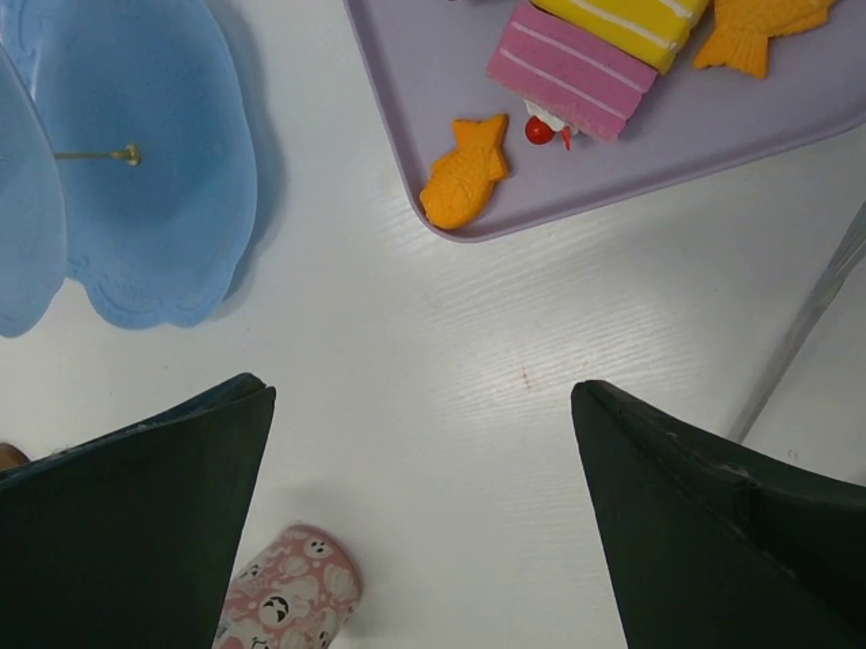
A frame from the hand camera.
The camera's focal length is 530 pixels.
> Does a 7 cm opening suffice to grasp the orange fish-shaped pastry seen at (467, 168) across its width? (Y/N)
Y.
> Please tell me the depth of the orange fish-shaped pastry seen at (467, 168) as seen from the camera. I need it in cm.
26.8 cm.
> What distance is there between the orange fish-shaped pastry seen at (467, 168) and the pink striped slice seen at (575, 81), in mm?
67 mm.
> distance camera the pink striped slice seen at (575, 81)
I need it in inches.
8.8 in.
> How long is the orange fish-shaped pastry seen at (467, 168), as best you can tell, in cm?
6.3 cm.
